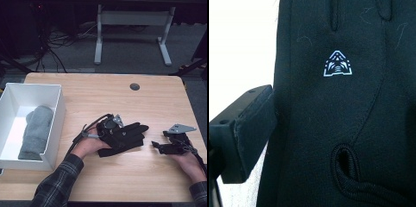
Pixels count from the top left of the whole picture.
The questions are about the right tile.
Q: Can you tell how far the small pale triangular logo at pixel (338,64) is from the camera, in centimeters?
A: 10.4 centimeters
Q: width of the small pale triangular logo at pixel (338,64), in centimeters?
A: 1.3 centimeters
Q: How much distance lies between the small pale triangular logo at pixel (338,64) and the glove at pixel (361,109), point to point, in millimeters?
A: 28 millimeters
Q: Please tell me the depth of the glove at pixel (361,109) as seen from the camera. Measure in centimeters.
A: 9.6 centimeters
